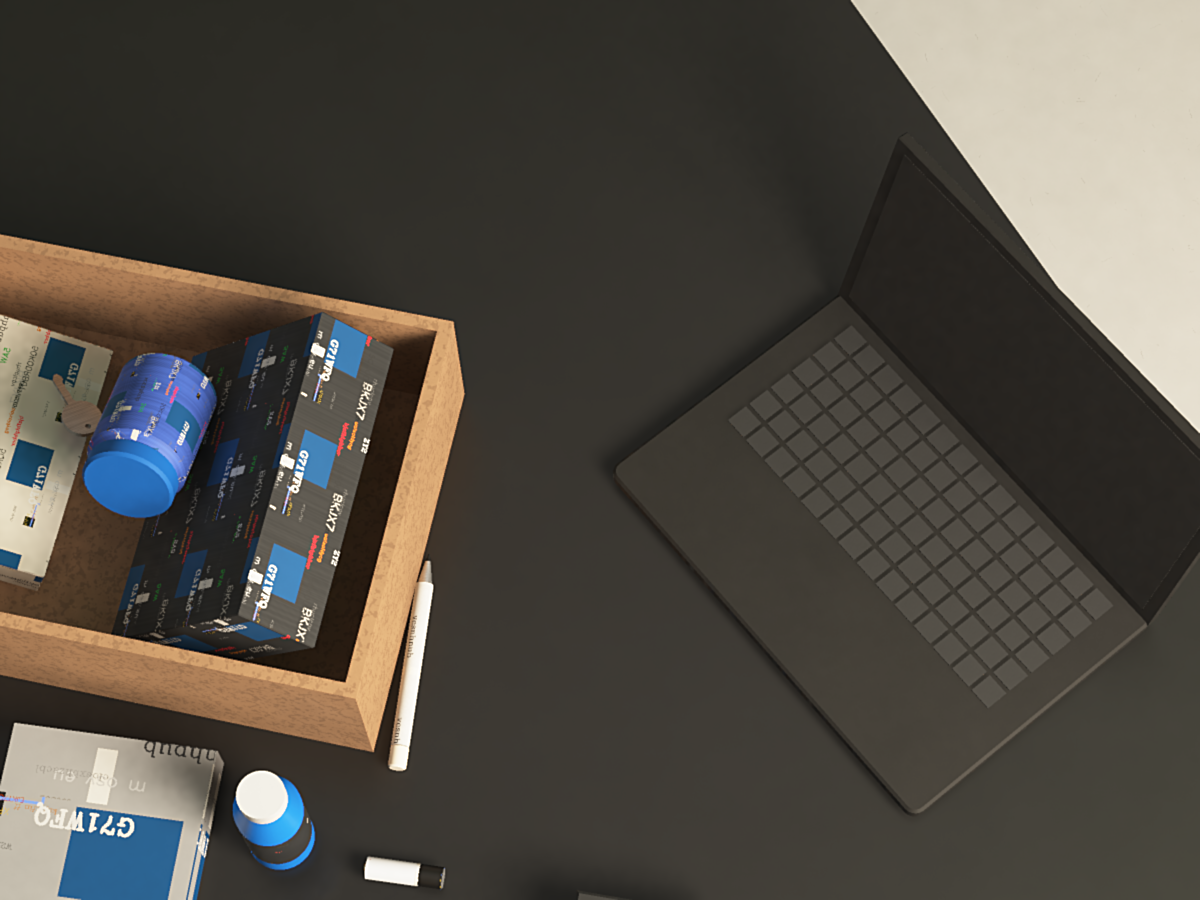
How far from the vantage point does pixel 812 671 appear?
6.103ft

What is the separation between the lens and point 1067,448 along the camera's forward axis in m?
1.832

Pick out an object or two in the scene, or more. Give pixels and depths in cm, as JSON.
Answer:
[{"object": "box", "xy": [261, 496], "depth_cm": 176.4}, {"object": "jar", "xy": [148, 435], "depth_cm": 178.3}]

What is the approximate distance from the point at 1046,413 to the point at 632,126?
38.9 cm

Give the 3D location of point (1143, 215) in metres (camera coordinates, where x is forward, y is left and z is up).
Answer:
(2.904, -0.556, 0.240)

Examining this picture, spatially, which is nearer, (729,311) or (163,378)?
(163,378)

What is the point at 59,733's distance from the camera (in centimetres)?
183.4

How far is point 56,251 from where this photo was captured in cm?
186.3

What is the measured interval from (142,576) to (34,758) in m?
0.135

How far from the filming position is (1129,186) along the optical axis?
291.7 cm

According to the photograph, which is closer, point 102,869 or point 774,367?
point 102,869

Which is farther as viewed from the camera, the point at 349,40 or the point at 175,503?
the point at 349,40

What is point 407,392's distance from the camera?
1948 millimetres

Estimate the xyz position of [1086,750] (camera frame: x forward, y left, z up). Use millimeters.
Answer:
(1850, -317, -196)

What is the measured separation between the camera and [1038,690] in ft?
6.079

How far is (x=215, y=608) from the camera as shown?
5.746ft

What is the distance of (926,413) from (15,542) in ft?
2.017

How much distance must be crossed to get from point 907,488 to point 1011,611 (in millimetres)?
109
